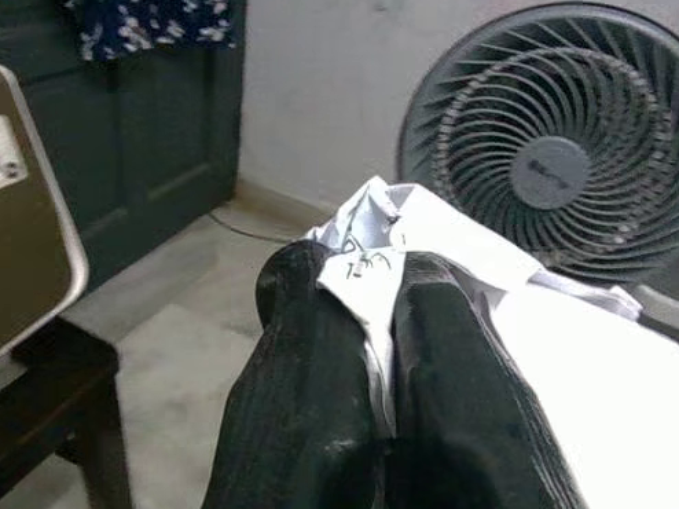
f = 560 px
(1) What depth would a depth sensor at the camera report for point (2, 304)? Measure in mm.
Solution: 417 mm
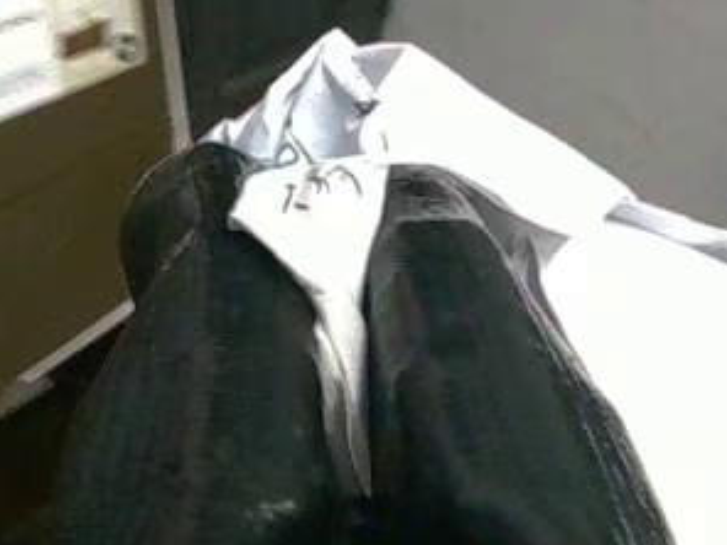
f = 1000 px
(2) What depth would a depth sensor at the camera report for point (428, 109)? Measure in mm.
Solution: 99 mm
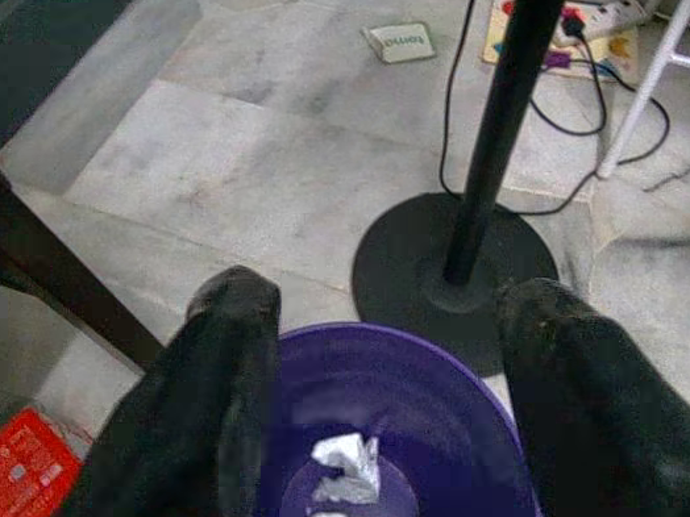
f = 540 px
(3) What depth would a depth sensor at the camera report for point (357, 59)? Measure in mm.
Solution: 974 mm
